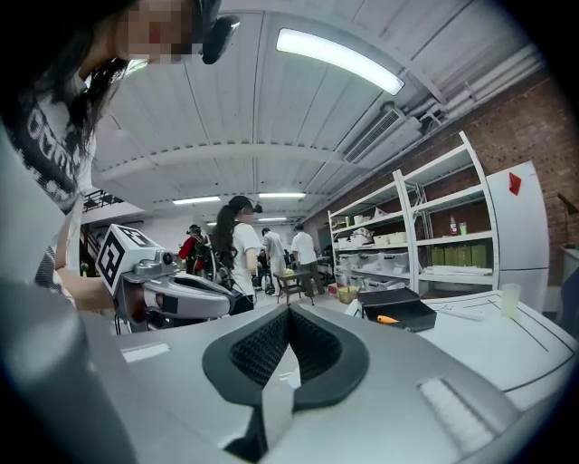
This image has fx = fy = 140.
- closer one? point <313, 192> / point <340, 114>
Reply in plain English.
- Point <340, 114>, it seems.
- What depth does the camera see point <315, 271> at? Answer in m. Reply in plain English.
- Its depth is about 2.99 metres.
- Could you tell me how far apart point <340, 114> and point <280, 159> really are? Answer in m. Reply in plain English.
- approx 1.40 metres
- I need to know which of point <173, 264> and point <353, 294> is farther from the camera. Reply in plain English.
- My answer is point <353, 294>.
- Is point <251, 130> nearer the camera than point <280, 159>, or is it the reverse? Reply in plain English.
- It's point <251, 130>.
